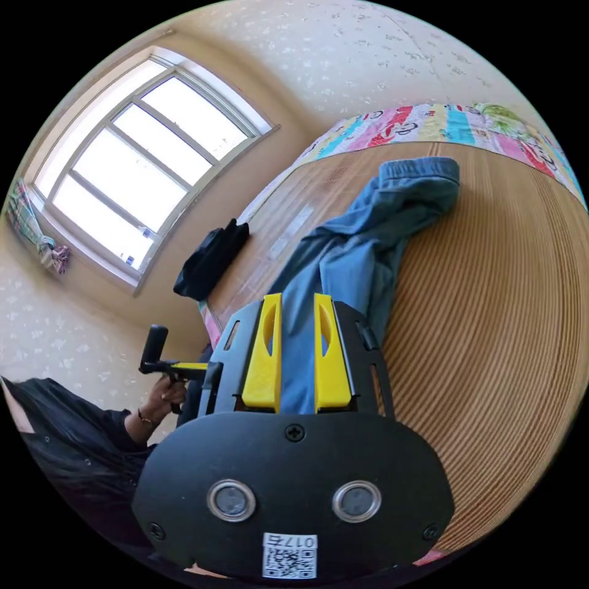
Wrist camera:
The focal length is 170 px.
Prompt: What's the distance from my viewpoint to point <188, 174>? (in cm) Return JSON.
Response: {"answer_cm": 105.6}

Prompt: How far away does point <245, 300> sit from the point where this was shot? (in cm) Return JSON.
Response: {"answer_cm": 43.8}

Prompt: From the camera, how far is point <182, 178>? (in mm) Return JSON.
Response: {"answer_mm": 1035}

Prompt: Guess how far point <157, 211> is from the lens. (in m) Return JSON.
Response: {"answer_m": 1.034}

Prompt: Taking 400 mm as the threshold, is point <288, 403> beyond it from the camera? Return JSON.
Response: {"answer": false}

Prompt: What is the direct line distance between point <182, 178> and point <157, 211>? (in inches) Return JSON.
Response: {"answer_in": 13.6}

